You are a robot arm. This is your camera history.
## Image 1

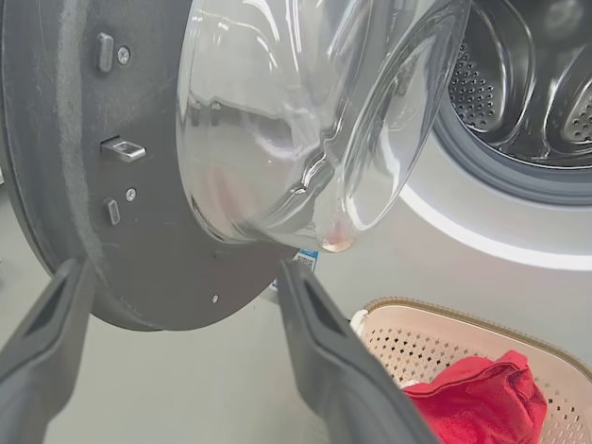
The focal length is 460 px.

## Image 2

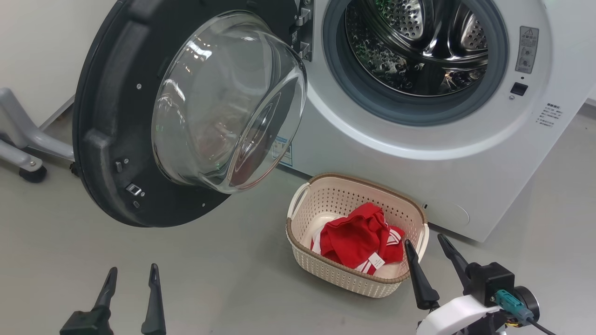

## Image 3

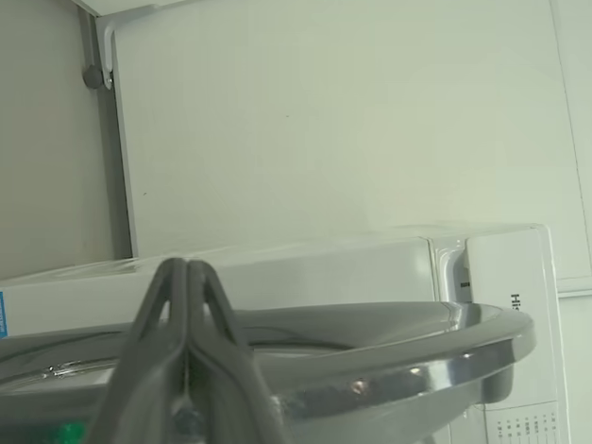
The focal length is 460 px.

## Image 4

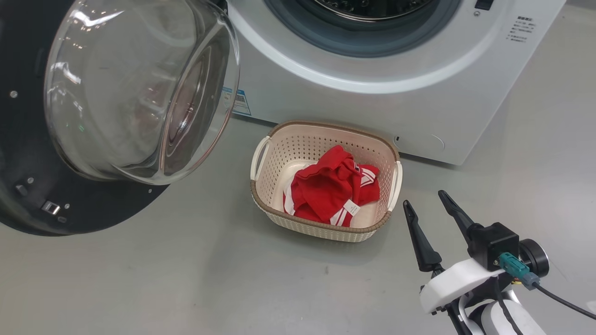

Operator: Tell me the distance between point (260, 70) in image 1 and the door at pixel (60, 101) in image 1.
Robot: Going straight from point (260, 70) in image 1 to the door at pixel (60, 101) in image 1 covers 11.0 cm.
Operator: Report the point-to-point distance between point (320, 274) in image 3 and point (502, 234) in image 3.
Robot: The distance from point (320, 274) in image 3 to point (502, 234) in image 3 is 18.2 cm.
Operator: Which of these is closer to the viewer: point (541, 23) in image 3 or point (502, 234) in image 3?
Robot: Of point (541, 23) in image 3 and point (502, 234) in image 3, the camera is closer to point (502, 234) in image 3.
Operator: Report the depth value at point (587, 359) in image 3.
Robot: Looking through the camera, point (587, 359) in image 3 is about 94.2 cm away.
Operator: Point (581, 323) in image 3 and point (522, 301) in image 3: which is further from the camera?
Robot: Between point (581, 323) in image 3 and point (522, 301) in image 3, the object deeper in the scene is point (581, 323) in image 3.
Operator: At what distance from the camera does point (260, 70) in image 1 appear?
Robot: The estimated depth of point (260, 70) in image 1 from the camera is 24.9 cm.
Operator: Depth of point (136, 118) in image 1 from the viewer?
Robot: From the lens, point (136, 118) in image 1 is about 21.6 cm away.
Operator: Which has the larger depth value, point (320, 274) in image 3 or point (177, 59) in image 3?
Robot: Of point (320, 274) in image 3 and point (177, 59) in image 3, the more distant from the viewpoint is point (177, 59) in image 3.
